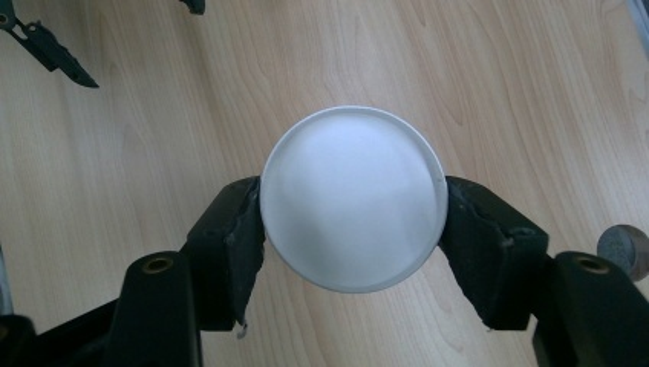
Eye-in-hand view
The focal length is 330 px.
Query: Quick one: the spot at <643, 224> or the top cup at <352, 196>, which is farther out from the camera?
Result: The spot at <643, 224>
